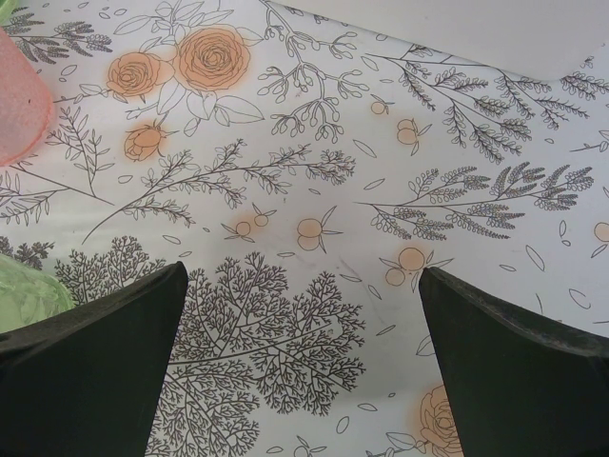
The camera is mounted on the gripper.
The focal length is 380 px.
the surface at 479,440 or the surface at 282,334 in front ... the surface at 479,440
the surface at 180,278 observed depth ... 14 centimeters
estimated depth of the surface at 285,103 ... 19 centimeters
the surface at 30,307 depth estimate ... 16 centimeters
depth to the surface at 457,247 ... 17 centimeters
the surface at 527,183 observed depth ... 18 centimeters
